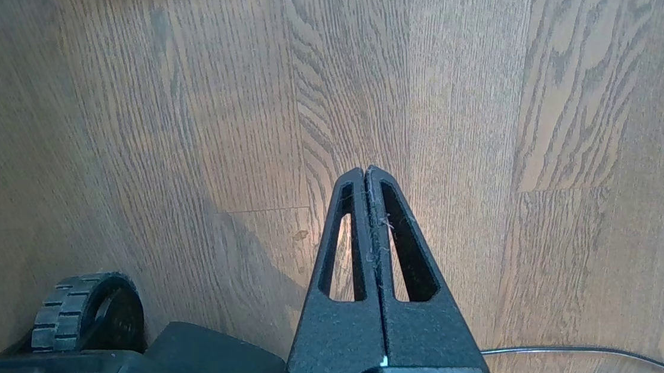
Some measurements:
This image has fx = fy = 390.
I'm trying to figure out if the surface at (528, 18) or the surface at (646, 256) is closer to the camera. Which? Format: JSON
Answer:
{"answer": "surface at (528, 18)"}
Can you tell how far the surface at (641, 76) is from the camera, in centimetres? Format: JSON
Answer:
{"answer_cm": 42}
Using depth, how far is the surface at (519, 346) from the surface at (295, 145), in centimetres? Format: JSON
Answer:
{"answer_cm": 44}
